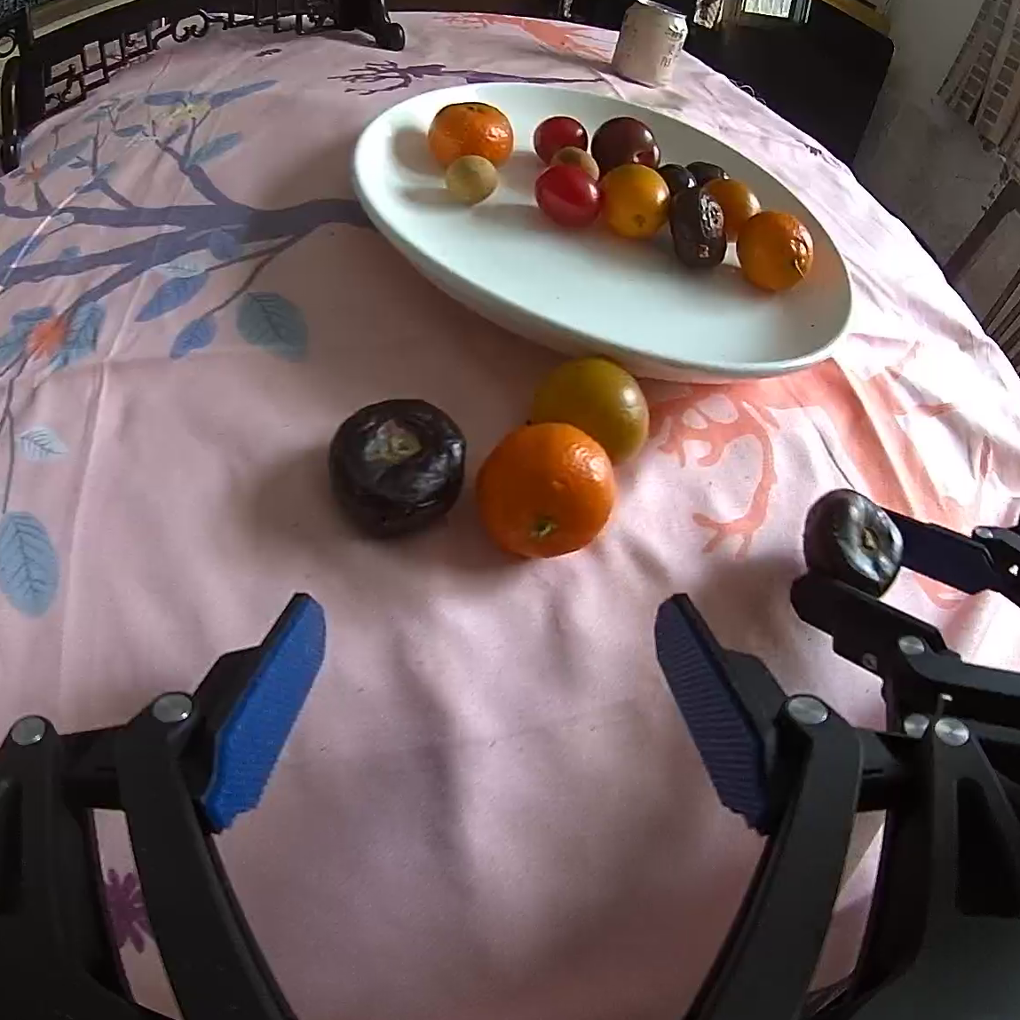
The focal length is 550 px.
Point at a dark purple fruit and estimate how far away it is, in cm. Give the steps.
Pixel: (398, 468)
Edge pixels: (397, 399), (397, 540)
Size in the image = 540 - 399 = 141 px
Actual size: about 4.2 cm
Depth = focal length * actual size / size in the image = 550 * 4.2 / 141 = 16.4 cm
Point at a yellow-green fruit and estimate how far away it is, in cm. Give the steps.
Pixel: (592, 406)
Edge pixels: (543, 380), (649, 428)
Size in the image = sqrt((649 - 543)^2 + (428 - 380)^2) = 116 px
Actual size: about 3.6 cm
Depth = focal length * actual size / size in the image = 550 * 3.6 / 116 = 17.1 cm
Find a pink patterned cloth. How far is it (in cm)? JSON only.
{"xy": [132, 515], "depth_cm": 14.7}
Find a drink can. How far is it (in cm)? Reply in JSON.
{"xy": [652, 42], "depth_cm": 40.3}
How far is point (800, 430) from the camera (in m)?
0.206
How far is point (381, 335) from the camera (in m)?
0.200
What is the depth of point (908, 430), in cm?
21.8
